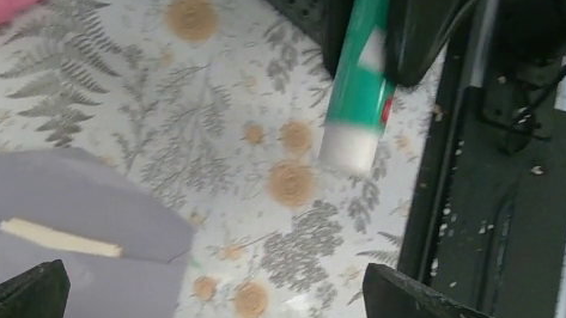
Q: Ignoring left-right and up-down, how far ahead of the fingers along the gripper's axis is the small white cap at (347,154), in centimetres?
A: 3.5
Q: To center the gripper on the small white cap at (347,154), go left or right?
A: right
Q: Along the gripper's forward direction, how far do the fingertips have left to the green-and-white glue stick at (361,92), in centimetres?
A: 4.8
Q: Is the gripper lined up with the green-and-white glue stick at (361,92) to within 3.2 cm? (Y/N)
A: N
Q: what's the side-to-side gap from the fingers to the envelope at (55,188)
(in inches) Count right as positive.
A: -5.2
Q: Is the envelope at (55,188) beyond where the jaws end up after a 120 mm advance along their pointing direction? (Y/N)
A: Y
